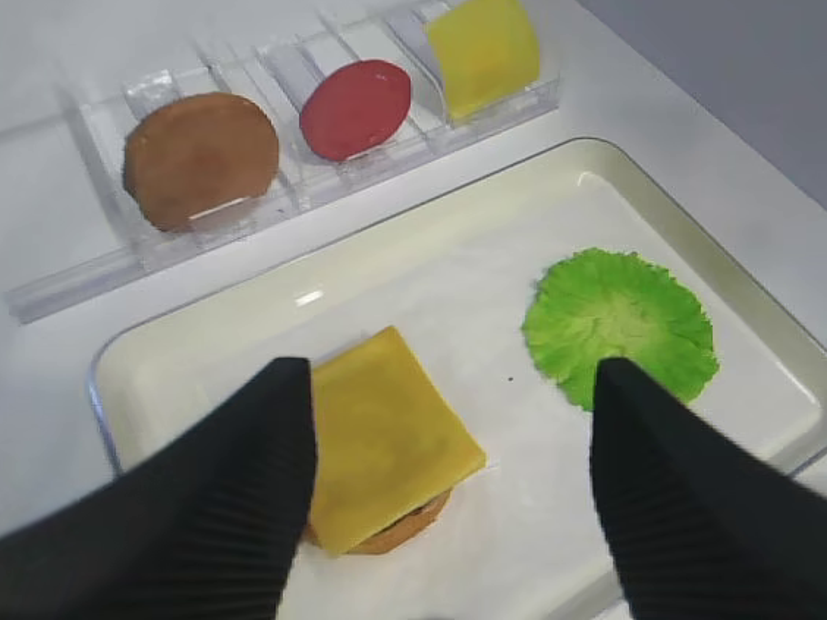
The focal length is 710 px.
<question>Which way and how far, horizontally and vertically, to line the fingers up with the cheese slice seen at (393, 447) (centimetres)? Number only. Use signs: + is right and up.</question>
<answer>(-3.0, -15.1)</answer>
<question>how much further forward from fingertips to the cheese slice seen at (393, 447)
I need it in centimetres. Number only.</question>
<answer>18.4</answer>
